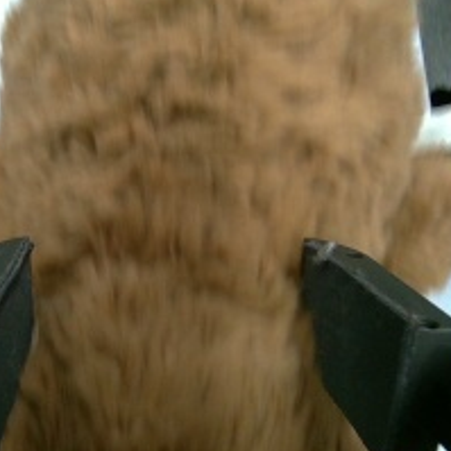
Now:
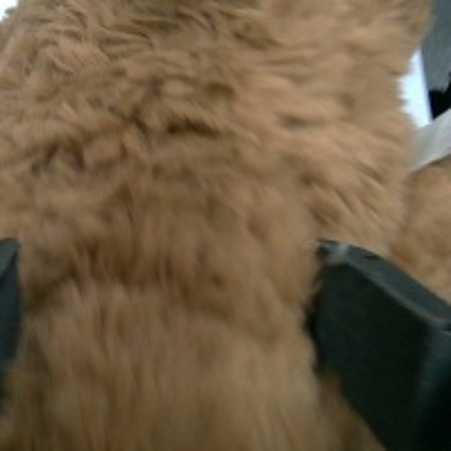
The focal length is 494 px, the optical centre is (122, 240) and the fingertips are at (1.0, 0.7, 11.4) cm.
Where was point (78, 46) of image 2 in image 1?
[85, 28]
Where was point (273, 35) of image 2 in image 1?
[272, 4]
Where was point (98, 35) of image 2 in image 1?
[104, 15]
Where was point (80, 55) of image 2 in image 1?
[88, 37]
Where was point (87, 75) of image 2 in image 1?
[95, 57]
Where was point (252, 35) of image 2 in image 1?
[252, 5]
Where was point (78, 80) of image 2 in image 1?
[87, 61]
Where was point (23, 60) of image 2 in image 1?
[36, 43]
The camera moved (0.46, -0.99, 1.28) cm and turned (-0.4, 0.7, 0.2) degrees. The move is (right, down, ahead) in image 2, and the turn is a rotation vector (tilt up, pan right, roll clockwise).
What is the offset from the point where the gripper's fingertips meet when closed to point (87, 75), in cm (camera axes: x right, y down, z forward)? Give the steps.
Same point in image 1: (95, 57)
Lens distortion: small
Without the rotation = (95, 57) rotated by (0.4, -0.7, -0.2) degrees = (88, 53)
Shift in y = 53 - 75 = -22 px
Pixels from centre = 53 - 240 = -187 px
Depth = (focal length · move down - pixels from centre · move ahead) / shift = (494 · (-0.99) - (-187) · 1.28) / (-22) = (-489.06 - (-239.36)) / (-22) = -249.7 / (-22) = 11.3 cm
Right of the camera = (x - centre x) · depth / focal length = (87 - 122) · 11.3 / 494 = -0.8 cm
Down from the camera = (y - centre y) · depth / focal length = (75 - 240) · 11.3 / 494 = -3.8 cm
From the fingertips = (right, down, depth) - fingertips = (-0.8, -3.8, 11.3) - (1.0, 0.7, 11.4) = (-1.8, -4.5, -0.1) cm
Is that point where the fingertips would close? no
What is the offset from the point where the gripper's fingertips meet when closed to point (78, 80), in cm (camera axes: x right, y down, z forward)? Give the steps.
Same point in image 1: (87, 61)
Lens distortion: small
Without the rotation = (87, 61) rotated by (0.4, -0.7, -0.2) degrees = (80, 57)
Shift in y = 57 - 80 = -23 px
Pixels from centre = 57 - 240 = -183 px
Depth = (focal length · move down - pixels from centre · move ahead) / shift = (494 · (-0.99) - (-183) · 1.28) / (-23) = (-489.06 - (-234.24)) / (-23) = -254.82 / (-23) = 11.1 cm
Right of the camera = (x - centre x) · depth / focal length = (78 - 122) · 11.1 / 494 = -1.0 cm
Down from the camera = (y - centre y) · depth / focal length = (80 - 240) · 11.1 / 494 = -3.6 cm
From the fingertips = (right, down, depth) - fingertips = (-1.0, -3.6, 11.1) - (1.0, 0.7, 11.4) = (-2.0, -4.3, -0.3) cm
Is that point where the fingertips would close? no
